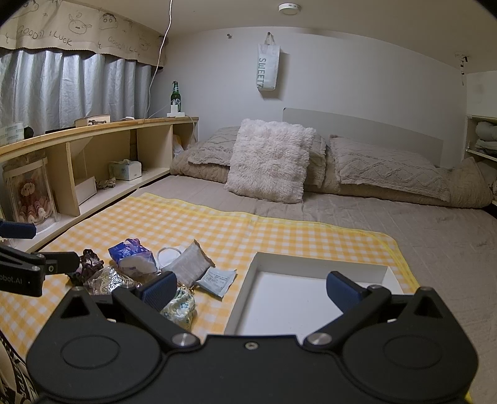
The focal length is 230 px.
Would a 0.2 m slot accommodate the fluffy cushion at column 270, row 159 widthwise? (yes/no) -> no
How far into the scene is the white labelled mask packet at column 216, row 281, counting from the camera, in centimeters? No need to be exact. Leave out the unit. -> 47
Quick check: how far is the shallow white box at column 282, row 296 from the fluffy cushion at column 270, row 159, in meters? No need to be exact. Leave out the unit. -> 0.64
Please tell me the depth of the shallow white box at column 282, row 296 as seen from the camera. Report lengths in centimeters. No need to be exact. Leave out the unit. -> 44
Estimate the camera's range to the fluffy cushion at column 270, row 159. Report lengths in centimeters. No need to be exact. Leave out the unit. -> 95
